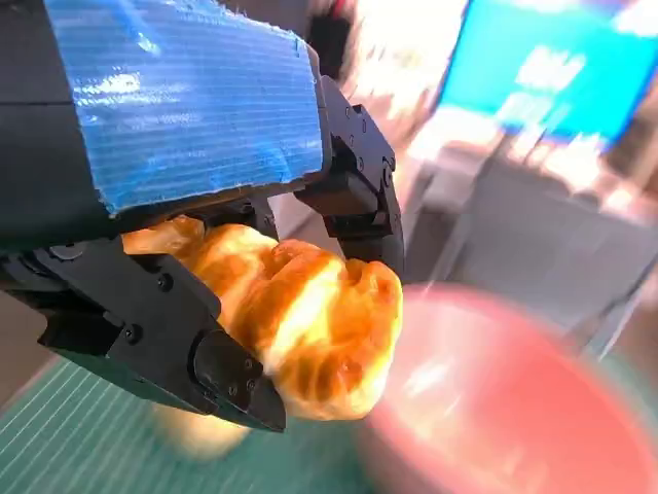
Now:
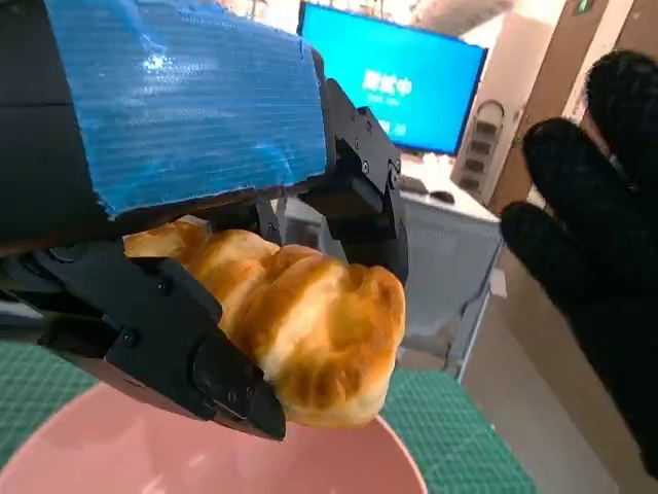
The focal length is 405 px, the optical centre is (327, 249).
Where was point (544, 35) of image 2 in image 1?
out of view
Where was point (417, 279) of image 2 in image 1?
[557, 275]
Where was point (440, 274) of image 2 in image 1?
[583, 272]
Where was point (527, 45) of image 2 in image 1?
out of view
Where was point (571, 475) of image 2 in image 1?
out of view
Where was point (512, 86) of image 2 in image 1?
out of view
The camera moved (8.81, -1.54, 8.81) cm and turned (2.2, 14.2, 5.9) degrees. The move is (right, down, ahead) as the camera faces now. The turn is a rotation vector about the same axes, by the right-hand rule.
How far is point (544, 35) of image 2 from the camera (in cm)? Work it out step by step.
In image 1: out of view, so can't triangulate
Depth by eye ≈ 402.3 cm
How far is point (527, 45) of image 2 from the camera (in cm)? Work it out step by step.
In image 1: out of view, so can't triangulate
Depth by eye ≈ 404.6 cm
